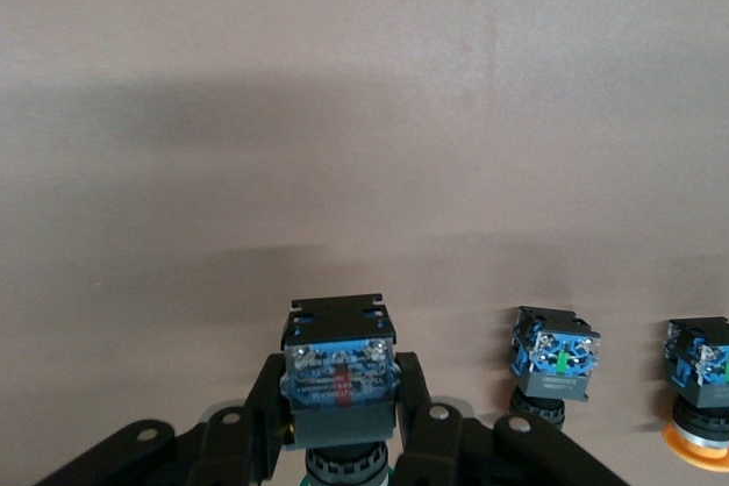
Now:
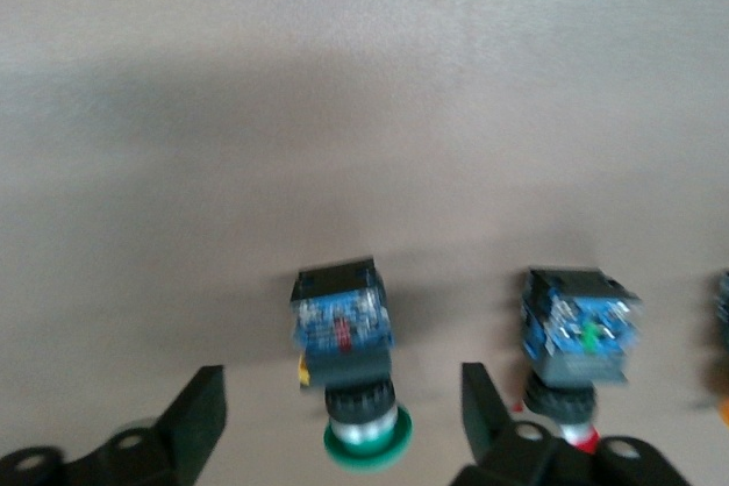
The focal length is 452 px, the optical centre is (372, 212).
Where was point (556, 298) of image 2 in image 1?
[539, 332]
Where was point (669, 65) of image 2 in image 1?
[631, 165]
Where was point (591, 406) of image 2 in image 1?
[561, 419]
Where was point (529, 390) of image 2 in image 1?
[513, 401]
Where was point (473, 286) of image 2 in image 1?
[475, 317]
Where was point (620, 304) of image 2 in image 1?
[585, 337]
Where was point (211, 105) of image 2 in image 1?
[294, 167]
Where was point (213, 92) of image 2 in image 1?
[297, 158]
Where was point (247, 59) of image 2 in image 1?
[325, 138]
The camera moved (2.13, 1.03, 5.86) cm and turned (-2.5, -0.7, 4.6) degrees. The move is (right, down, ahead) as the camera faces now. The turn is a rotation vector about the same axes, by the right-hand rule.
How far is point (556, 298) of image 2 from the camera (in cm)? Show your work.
Same point in image 1: (539, 332)
Lens distortion: small
Without the rotation = (539, 332) rotated by (2.5, 0.7, -4.6) degrees = (552, 298)
Parallax in x = 552 - 556 = -4 px, too small to triangulate
Depth ≈ 17.4 cm
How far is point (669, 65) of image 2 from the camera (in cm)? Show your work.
Same point in image 1: (631, 165)
Lens distortion: small
Without the rotation = (631, 165) rotated by (2.5, 0.7, -4.6) degrees = (635, 123)
Parallax in y = 123 - 65 = 58 px
Pixels from centre = 123 - 212 = -89 px
Depth = (focal length * move down - pixels from centre * move ahead) / parallax = (452 * 1.03 - (-89) * 5.86) / 58 = (465.56 - (-521.54)) / 58 = 987.1 / 58 = 17.0 cm
